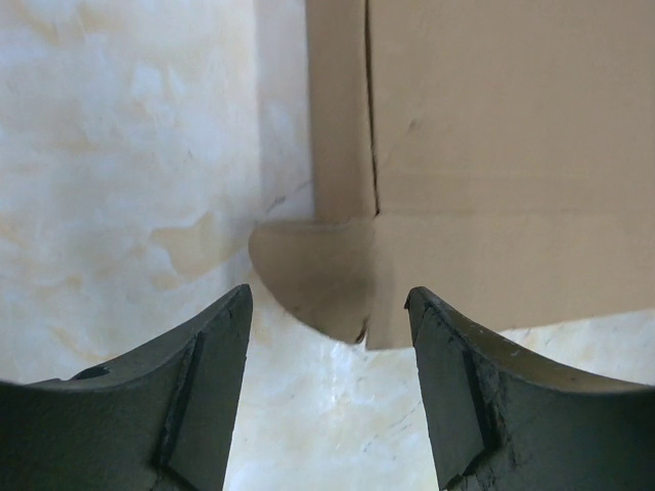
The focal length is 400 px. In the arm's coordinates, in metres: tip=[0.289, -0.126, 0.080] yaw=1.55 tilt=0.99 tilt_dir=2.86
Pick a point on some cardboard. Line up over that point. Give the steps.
Cardboard: pixel (510, 179)
Going straight down, the gripper lands at: (335, 297)
Gap right in the picture ≈ 0.083 m
Gap up in the picture ≈ 0.051 m
Picture right, in the arm's axes = (cos(yaw), sin(yaw)) = (cos(1.55), sin(1.55)) = (0.021, 1.000)
Picture up, in the arm's axes = (-sin(yaw), cos(yaw)) = (-1.000, 0.021)
Move = gap right · picture right + gap up · picture up = 0.083 · (0.021, 1.000) + 0.051 · (-1.000, 0.021) = (-0.049, 0.084) m
Goal = tip + move = (0.289, -0.126) + (-0.049, 0.084) = (0.240, -0.042) m
Length of the move = √((-0.049)² + 0.084²) = 0.097 m
Lined up already (within 0.02 m)? 0.097 ≥ 0.02, so no
